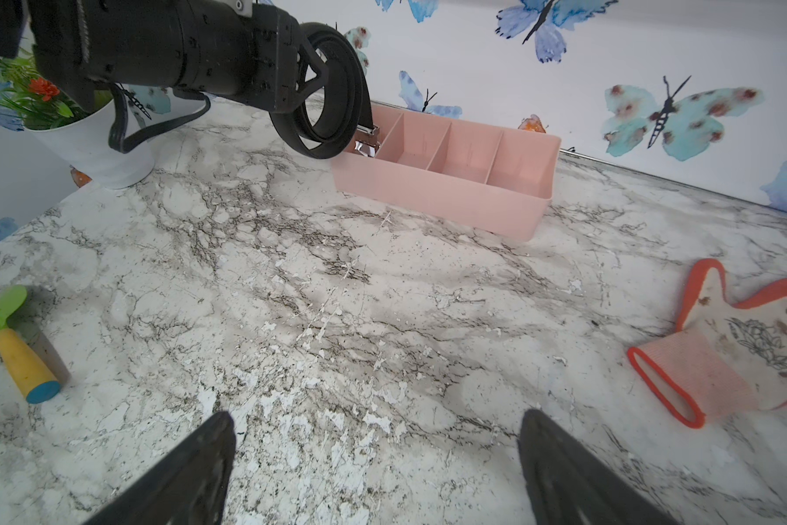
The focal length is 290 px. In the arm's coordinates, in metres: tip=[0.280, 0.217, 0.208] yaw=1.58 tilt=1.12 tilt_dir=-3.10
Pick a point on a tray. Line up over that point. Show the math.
Tray: at (450, 160)
Spot straight below the gripper: (385, 474)
Error right in the picture ≈ 0.107 m
Error up in the picture ≈ 0.370 m
Picture right, in the arm's axes = (cos(yaw), sin(yaw)) = (cos(1.58), sin(1.58)) = (-0.009, 1.000)
Picture up, in the arm's axes = (-sin(yaw), cos(yaw)) = (-1.000, -0.009)
Move = error right * picture right + error up * picture up = 0.107 * (-0.009, 1.000) + 0.370 * (-1.000, -0.009) = (-0.371, 0.104) m
New position = tip + move = (0.280, 0.217) + (-0.371, 0.104) = (-0.091, 0.321) m
Distance to move = sqrt((-0.371)^2 + 0.104^2) = 0.385 m
Lined up already (within 0.02 m)? 0.385 >= 0.02, so no
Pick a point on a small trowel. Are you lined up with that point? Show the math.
Small trowel: at (39, 385)
Spot straight below the gripper: (385, 474)
Error right in the picture ≈ -0.351 m
Error up in the picture ≈ 0.065 m
Picture right, in the arm's axes = (cos(yaw), sin(yaw)) = (cos(1.58), sin(1.58)) = (-0.009, 1.000)
Picture up, in the arm's axes = (-sin(yaw), cos(yaw)) = (-1.000, -0.009)
Move = error right * picture right + error up * picture up = -0.351 * (-0.009, 1.000) + 0.065 * (-1.000, -0.009) = (-0.062, -0.352) m
New position = tip + move = (0.280, 0.217) + (-0.062, -0.352) = (0.218, -0.135) m
Distance to move = sqrt((-0.062)^2 + (-0.352)^2) = 0.357 m
Lined up (within 0.02 m)? 0.357 >= 0.02, so no
